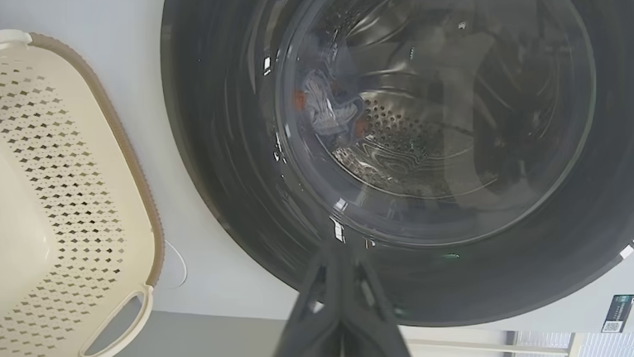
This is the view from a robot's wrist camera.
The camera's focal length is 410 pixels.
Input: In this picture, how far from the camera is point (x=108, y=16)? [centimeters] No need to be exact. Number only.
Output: 38
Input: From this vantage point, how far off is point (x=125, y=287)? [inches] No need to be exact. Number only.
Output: 18
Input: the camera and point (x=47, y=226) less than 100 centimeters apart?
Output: Yes.
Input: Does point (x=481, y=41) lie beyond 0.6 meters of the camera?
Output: No.
